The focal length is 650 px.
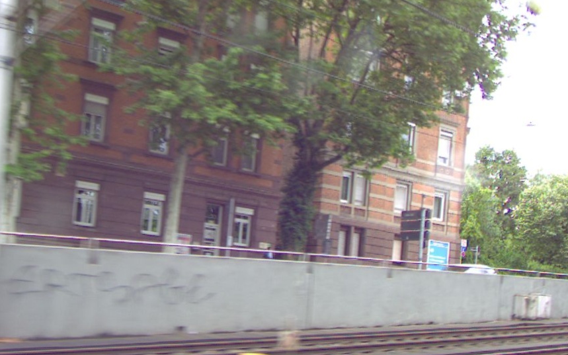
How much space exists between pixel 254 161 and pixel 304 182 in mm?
5336

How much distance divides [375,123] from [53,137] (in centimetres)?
1363

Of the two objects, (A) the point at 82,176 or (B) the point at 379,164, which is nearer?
(A) the point at 82,176

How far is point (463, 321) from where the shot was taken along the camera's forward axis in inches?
767

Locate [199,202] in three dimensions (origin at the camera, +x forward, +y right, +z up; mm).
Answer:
(32403, -4203, -1146)

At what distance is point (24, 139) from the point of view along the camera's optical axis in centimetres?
2699

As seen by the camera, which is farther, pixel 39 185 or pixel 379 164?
pixel 379 164

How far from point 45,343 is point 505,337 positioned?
1048 cm

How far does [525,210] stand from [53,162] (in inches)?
2059

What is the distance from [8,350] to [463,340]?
9672mm

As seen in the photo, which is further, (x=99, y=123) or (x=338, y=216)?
(x=338, y=216)

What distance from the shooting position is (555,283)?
28.6 metres

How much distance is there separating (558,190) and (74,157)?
52.4 metres

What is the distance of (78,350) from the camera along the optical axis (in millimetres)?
10595

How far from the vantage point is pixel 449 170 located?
4404cm

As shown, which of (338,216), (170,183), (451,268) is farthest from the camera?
(338,216)

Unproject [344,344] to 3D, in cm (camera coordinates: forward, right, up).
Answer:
(1320, 118, -320)

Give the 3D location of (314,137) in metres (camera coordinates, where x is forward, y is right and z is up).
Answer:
(30.58, 1.22, 1.68)

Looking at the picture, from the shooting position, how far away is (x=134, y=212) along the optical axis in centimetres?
3009

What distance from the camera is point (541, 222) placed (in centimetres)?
6708

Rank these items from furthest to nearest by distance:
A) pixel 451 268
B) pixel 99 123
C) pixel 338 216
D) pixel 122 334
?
pixel 338 216, pixel 99 123, pixel 451 268, pixel 122 334

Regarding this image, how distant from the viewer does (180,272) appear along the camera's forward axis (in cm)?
1454

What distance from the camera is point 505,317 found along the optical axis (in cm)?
2123
